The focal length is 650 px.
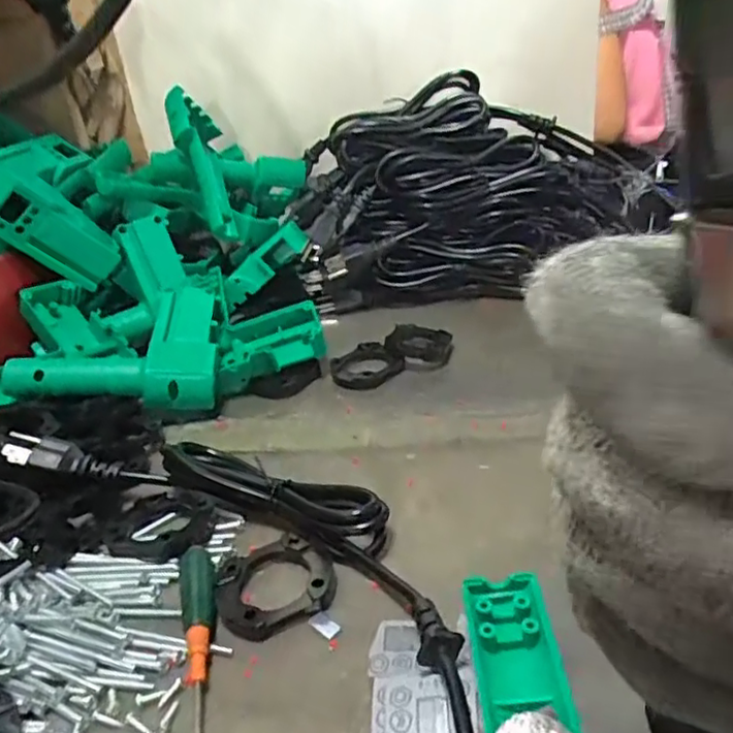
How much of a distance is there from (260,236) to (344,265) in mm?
114

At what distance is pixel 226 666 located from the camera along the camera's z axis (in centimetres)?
29.3

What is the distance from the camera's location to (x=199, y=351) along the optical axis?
48.6 cm

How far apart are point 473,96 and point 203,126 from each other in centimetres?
27.2

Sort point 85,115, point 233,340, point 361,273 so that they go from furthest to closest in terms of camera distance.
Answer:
1. point 85,115
2. point 361,273
3. point 233,340

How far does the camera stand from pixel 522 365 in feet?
1.664

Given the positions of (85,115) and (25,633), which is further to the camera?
(85,115)

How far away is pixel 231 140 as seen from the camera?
27.80 inches

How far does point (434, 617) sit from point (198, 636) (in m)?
0.108

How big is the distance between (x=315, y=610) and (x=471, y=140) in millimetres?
469

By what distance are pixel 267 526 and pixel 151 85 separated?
538 millimetres

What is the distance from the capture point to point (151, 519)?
380 mm

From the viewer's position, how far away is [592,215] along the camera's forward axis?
616mm

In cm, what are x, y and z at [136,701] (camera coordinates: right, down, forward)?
(-10.0, 14.6, 28.1)

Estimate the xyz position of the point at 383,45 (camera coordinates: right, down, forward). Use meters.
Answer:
(0.028, -0.531, 1.072)

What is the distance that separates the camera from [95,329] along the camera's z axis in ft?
1.831

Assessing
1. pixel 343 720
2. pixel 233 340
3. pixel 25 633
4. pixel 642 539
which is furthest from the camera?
pixel 233 340

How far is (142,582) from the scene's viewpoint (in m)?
0.337

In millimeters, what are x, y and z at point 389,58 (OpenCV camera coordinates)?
(40, -531, 1114)

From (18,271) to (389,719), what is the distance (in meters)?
0.468

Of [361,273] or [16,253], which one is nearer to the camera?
[16,253]

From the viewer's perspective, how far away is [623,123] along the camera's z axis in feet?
3.766

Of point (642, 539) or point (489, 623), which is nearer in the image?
point (642, 539)
